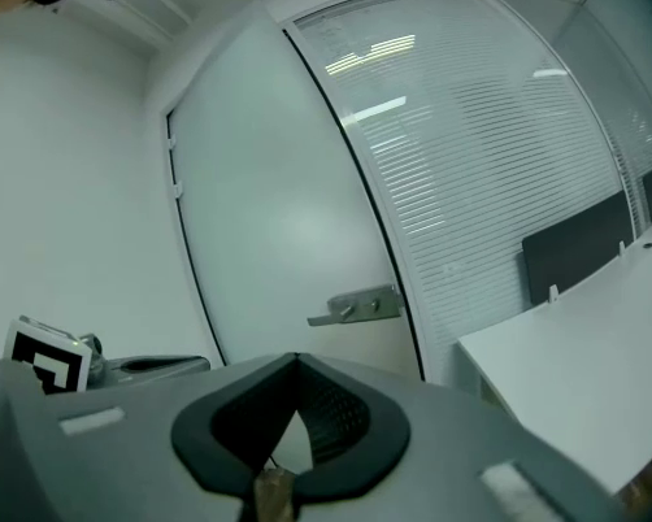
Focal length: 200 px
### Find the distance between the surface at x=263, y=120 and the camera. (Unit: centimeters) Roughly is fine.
69 cm

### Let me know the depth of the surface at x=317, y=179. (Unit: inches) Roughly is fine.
26 in

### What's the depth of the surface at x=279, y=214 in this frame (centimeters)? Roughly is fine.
71 cm

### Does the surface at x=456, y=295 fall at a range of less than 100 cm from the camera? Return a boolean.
true

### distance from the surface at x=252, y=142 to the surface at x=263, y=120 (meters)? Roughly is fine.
0.11 m

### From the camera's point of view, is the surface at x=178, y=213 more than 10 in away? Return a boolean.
true

